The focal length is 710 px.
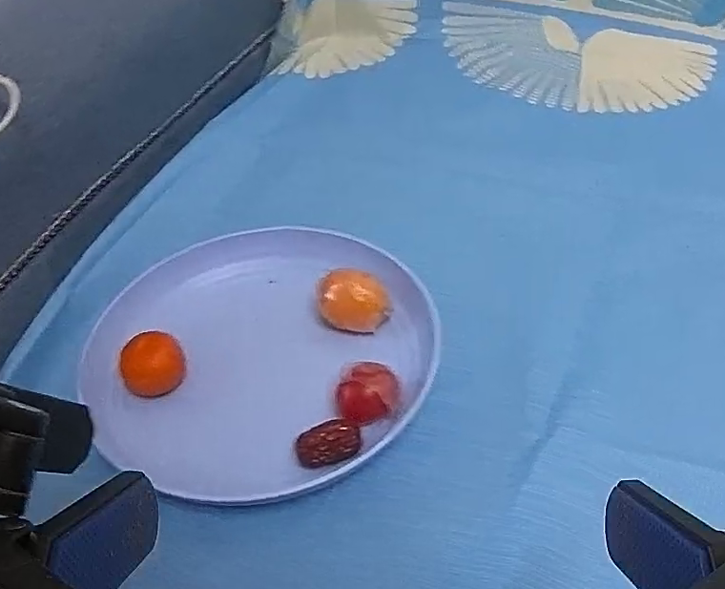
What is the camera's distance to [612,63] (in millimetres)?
614

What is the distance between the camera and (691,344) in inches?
14.77

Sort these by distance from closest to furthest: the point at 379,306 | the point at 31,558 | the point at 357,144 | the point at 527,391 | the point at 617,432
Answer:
the point at 31,558, the point at 617,432, the point at 527,391, the point at 379,306, the point at 357,144

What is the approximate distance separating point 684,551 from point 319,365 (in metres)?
0.303

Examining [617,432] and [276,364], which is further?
[276,364]

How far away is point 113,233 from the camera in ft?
1.545

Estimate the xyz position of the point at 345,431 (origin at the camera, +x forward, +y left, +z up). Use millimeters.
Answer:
(337, 8, -65)

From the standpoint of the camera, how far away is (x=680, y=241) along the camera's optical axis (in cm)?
43.9

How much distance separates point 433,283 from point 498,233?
0.064m

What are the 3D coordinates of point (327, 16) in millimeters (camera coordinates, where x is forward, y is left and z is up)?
(710, 38, 292)

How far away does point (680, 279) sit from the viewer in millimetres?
415

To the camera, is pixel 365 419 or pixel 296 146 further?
pixel 296 146

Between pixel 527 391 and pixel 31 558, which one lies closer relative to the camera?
pixel 31 558

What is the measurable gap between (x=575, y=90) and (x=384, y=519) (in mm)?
433

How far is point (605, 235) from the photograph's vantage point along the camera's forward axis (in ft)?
1.482

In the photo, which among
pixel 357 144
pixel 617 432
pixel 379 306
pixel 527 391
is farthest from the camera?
pixel 357 144

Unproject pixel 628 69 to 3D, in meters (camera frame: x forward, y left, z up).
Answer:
(0.605, -0.244, 0.210)

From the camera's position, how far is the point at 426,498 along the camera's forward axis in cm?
32.5

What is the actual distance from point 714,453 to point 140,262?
14.62 inches

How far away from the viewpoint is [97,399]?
0.367 metres

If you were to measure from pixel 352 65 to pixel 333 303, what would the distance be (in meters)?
0.356

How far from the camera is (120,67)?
1.618ft

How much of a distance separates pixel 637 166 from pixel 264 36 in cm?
38.6
